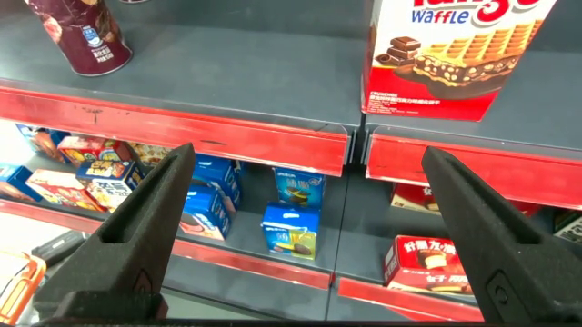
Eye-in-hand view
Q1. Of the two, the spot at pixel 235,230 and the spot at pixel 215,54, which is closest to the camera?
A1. The spot at pixel 215,54 is closest.

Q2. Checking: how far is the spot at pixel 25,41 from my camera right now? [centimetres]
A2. Depth: 39.3 centimetres.

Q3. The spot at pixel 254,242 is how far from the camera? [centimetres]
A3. Looks like 63.5 centimetres.

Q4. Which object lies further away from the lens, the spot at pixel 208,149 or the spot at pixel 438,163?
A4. That would be the spot at pixel 208,149.

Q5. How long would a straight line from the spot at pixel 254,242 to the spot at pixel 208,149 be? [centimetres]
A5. My estimate is 38.5 centimetres.

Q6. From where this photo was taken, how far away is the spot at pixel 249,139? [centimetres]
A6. Maybe 27.8 centimetres.

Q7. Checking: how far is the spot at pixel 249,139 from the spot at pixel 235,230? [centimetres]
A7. Approximately 42.3 centimetres.

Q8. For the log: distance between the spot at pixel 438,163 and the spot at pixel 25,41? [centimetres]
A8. ~52.2 centimetres

